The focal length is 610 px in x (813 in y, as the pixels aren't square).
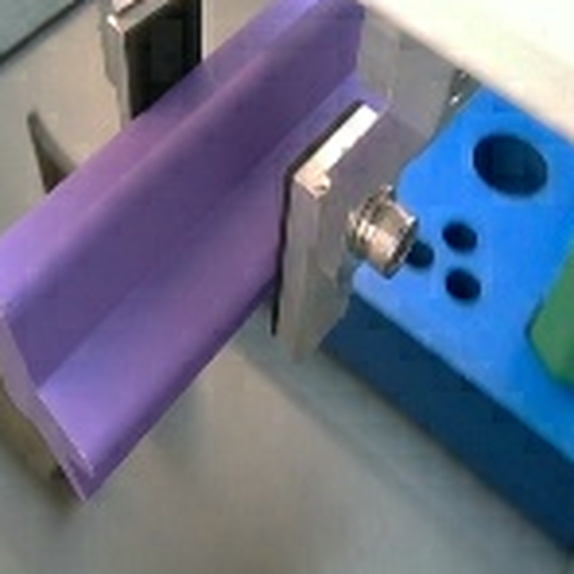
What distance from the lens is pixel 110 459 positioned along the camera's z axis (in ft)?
0.348

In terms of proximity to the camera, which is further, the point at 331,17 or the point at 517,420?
the point at 517,420

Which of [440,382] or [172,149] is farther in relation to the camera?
[440,382]

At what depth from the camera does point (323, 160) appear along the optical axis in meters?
0.111

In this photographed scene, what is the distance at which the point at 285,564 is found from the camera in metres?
0.298

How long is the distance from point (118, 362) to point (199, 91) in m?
0.048

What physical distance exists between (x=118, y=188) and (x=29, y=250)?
19 millimetres

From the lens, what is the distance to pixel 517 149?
1.300ft

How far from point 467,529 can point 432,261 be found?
107mm

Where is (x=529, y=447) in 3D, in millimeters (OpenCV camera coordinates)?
(113, 58, 298)

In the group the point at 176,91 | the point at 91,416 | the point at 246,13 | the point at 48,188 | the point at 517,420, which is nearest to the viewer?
the point at 91,416

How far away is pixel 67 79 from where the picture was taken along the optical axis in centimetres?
47.9

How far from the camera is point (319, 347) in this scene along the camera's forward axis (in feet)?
1.199

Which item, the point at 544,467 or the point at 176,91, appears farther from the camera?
the point at 544,467

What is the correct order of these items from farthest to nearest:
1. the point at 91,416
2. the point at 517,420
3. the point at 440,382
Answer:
1. the point at 440,382
2. the point at 517,420
3. the point at 91,416

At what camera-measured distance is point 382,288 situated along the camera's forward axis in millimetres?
325

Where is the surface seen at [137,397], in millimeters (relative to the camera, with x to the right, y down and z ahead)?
(-28, 15, 109)

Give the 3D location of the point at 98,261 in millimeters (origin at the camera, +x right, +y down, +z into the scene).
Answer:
(-36, -4, 113)

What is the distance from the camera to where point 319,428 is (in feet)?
1.110

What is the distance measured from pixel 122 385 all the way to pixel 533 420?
0.768ft

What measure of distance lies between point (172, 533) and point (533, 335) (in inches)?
7.63

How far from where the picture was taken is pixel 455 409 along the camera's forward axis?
318 millimetres

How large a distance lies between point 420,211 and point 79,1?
34.9cm
